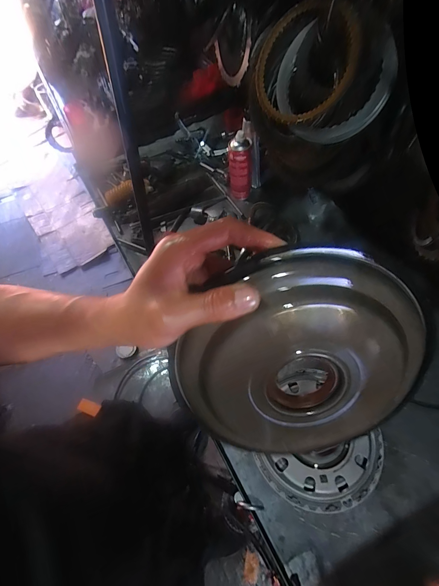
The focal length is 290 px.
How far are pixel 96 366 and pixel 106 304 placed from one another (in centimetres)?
132.5

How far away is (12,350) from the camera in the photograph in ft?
0.945

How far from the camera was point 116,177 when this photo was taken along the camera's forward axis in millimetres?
950

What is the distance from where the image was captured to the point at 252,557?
105.7 centimetres

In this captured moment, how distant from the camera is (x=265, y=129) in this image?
563mm

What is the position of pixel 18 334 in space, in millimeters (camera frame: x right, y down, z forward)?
(-189, 39, 277)

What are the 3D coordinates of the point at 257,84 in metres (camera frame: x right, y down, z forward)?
(0.067, -0.366, 0.518)

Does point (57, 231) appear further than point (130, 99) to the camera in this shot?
Yes

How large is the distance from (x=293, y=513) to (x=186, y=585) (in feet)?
0.630

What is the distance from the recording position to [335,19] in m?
0.442

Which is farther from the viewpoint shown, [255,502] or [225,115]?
[225,115]

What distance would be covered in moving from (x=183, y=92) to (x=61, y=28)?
2.831 ft

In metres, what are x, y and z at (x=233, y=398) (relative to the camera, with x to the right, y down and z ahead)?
(0.013, 0.094, 0.262)

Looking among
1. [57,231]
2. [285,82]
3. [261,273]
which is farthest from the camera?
[57,231]

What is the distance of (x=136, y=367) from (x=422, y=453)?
45.77 inches

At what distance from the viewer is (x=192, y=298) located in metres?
0.214

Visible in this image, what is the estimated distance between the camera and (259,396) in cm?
25.7

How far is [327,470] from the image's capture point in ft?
1.434

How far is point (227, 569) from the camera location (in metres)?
1.041

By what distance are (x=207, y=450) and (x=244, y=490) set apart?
0.697m

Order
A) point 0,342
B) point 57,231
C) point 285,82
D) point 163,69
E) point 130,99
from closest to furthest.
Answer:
1. point 0,342
2. point 285,82
3. point 130,99
4. point 163,69
5. point 57,231

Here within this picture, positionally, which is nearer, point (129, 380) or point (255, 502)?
point (255, 502)

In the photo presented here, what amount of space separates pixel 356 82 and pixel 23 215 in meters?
2.267
